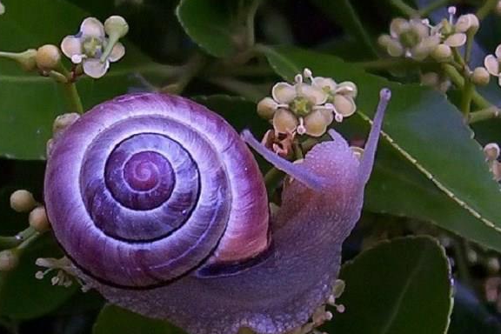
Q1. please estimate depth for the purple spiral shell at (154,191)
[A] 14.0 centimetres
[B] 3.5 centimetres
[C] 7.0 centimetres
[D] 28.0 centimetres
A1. A

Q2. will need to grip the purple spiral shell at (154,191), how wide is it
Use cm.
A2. 2.2 centimetres

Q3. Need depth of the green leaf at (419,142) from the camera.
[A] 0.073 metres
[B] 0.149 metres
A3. B

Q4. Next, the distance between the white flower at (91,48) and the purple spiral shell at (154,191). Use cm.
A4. 1.6 centimetres

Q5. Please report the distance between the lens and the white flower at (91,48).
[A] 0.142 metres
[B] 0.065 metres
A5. A

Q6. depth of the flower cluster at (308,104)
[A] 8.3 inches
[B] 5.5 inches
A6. B

